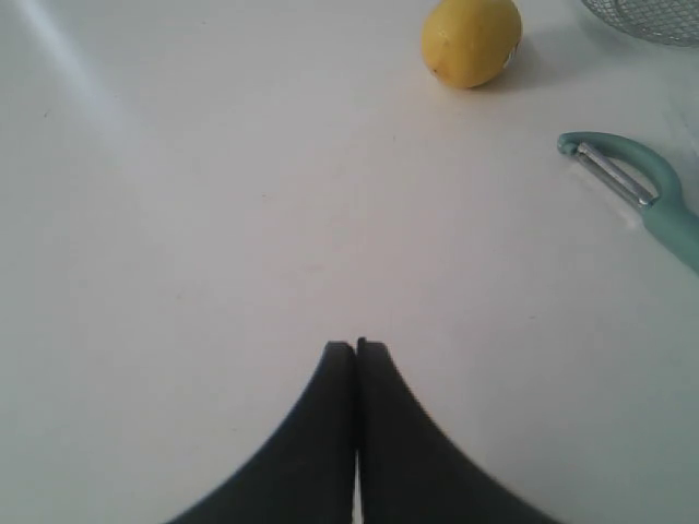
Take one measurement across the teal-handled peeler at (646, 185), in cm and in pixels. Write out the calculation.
Physical size: about 2.7 cm
Opposite edges: (630, 203), (667, 163)
Size in the image = sqrt((667 - 630)^2 + (203 - 163)^2) = 54 px
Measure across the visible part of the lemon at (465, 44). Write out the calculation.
Physical size: about 5.6 cm
Opposite edges: (422, 44), (517, 44)
Size in the image = 517 - 422 = 95 px
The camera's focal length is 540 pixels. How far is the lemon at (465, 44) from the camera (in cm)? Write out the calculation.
Depth = focal length * physical size / size in the image = 540 * 5.6 / 95 = 31.8 cm
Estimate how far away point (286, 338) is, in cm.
25.4
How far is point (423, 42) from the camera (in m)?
0.33
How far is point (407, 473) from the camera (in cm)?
7.0
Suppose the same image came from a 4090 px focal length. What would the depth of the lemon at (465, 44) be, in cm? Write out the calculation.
Depth = focal length * physical size / size in the image = 4090 * 5.6 / 95 = 241.1 cm
